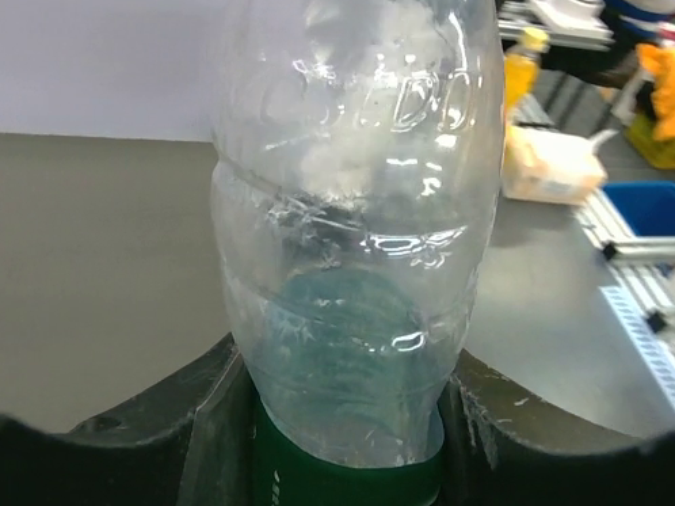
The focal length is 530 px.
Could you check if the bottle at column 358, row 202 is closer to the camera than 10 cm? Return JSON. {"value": true}
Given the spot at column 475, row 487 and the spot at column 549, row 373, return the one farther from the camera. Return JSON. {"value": "spot at column 549, row 373"}
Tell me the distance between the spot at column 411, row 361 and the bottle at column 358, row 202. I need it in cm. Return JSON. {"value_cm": 2.8}
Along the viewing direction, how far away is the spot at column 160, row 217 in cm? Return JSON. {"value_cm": 65.2}
